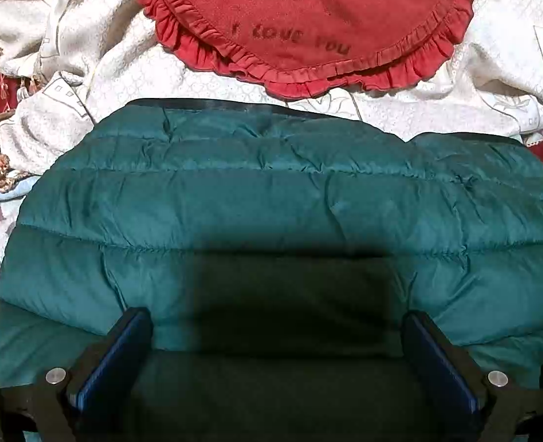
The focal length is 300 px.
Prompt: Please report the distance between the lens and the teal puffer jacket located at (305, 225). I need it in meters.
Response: 0.11

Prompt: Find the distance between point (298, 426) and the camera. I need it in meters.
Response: 0.07

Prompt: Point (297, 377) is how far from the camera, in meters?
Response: 0.09

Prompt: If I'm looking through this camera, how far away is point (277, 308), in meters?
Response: 0.10

